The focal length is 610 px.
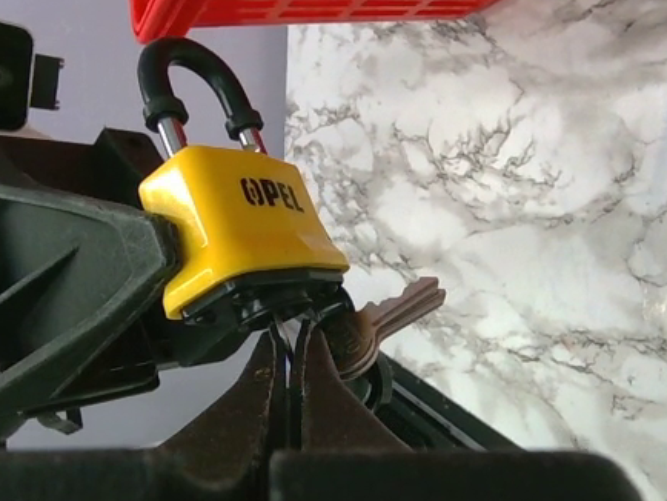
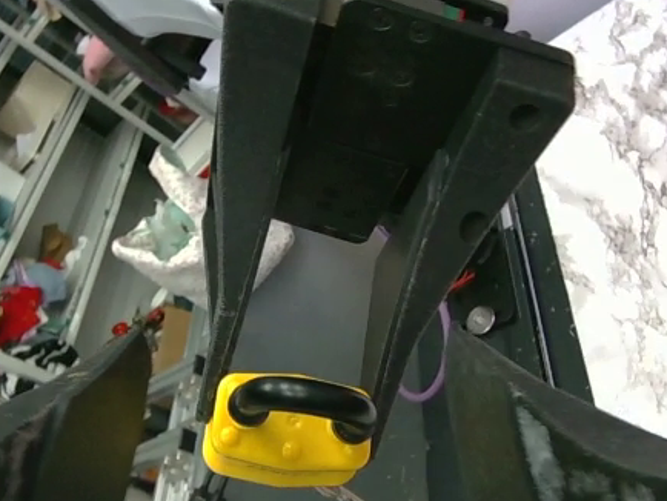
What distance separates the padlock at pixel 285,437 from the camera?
about 16.2 cm
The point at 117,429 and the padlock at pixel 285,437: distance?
about 5.5 cm
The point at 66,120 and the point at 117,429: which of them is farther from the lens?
the point at 66,120
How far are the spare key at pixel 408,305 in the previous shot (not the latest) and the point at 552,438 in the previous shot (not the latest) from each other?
about 29.6 cm
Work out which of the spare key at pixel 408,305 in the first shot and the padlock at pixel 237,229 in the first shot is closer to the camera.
the padlock
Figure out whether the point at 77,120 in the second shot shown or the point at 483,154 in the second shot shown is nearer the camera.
the point at 483,154 in the second shot shown
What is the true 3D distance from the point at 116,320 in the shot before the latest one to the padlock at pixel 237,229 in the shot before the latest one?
about 3.8 cm
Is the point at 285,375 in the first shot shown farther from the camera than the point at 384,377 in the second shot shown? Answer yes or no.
no
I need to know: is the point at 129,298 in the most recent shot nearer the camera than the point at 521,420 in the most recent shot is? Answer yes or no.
no
